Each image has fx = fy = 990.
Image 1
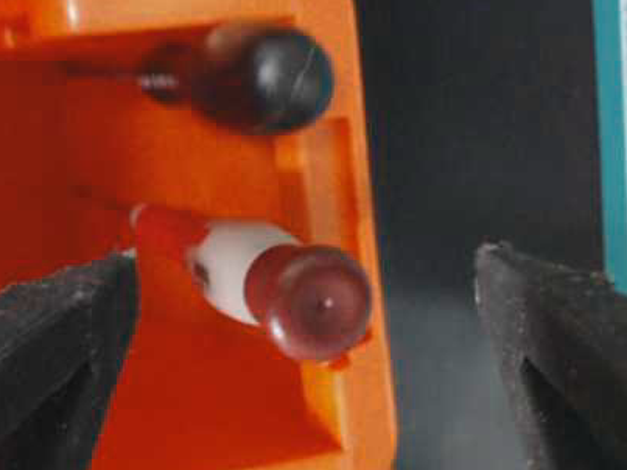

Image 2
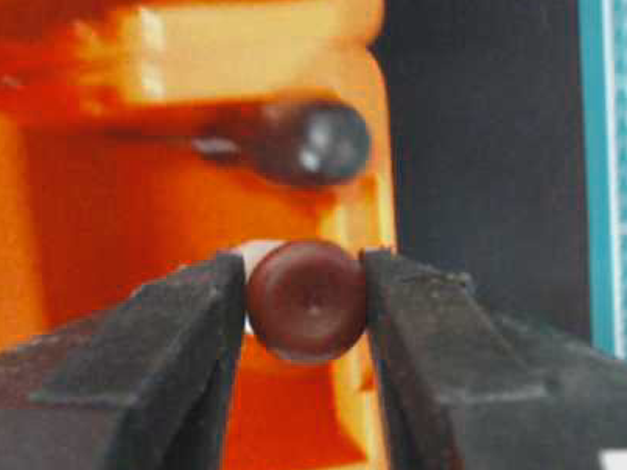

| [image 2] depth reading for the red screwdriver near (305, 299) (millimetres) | 144 |
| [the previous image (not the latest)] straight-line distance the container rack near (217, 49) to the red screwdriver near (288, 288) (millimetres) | 45 |
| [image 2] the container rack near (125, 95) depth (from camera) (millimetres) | 220 |
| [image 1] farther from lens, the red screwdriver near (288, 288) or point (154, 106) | point (154, 106) |
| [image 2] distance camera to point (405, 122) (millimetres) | 425 |
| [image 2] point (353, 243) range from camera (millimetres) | 232 |
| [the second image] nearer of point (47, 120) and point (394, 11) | point (47, 120) |
